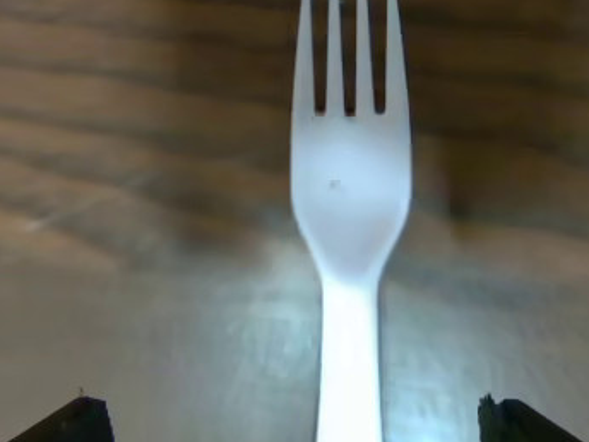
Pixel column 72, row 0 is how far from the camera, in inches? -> ~4.6 inches.
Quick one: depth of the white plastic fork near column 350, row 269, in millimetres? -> ~123 millimetres.
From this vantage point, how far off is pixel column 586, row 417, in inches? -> ~5.1 inches.
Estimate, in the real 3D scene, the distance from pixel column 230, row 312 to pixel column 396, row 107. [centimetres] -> ~6.0 centimetres.
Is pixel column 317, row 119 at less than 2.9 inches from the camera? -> No.
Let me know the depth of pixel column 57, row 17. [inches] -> ~4.7 inches.
